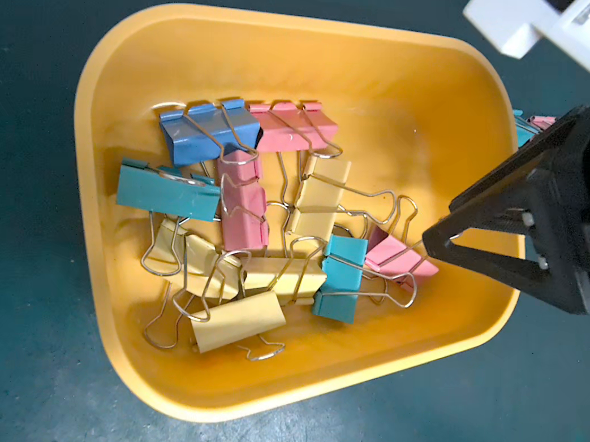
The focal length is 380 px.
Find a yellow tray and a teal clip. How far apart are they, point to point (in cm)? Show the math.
Yellow tray: at (409, 91), depth: about 24.8 cm
Teal clip: at (156, 190), depth: about 19.0 cm
Offset across the image: about 16.5 cm
Depth offset = 24.8 - 19.0 = 5.8 cm
Total distance = sqrt(offset across the image^2 + depth offset^2) = sqrt(16.5^2 + 5.8^2) = 17.5 cm
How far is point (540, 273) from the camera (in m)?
0.17
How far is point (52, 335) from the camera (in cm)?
19.1
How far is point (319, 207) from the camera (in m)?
0.24
